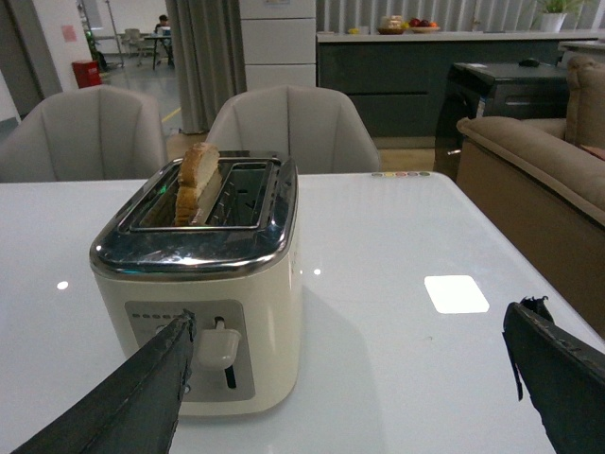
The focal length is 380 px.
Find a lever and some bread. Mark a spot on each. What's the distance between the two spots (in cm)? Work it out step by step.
Lever: pixel (219, 345), depth ≈ 25.3 cm
Bread: pixel (196, 181), depth ≈ 32.8 cm
Offset across the image ≈ 12.7 cm
Depth offset = 32.8 - 25.3 = 7.5 cm
Straight-line distance = sqrt(offset across the image^2 + depth offset^2) = sqrt(12.7^2 + 7.5^2) = 14.7 cm
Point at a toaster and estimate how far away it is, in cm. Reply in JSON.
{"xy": [203, 285], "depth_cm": 25.3}
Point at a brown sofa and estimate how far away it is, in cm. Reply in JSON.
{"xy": [539, 161], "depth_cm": 116.9}
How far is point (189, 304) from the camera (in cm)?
26.0
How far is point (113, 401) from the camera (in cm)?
6.8
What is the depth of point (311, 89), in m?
1.02
